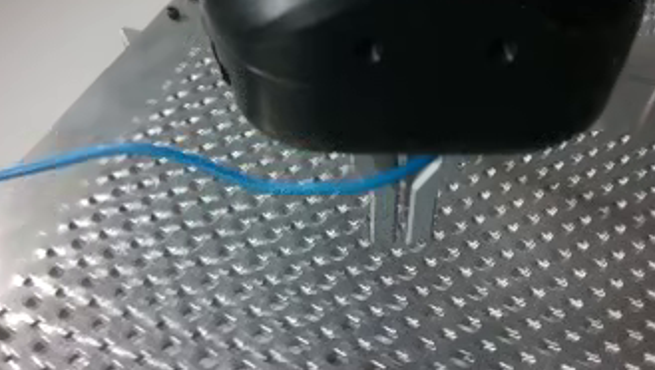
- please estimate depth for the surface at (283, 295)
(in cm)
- Depth: 32.4 cm.
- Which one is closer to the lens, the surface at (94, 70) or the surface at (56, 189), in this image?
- It's the surface at (56, 189).
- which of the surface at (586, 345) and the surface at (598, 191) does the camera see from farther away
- The surface at (598, 191).
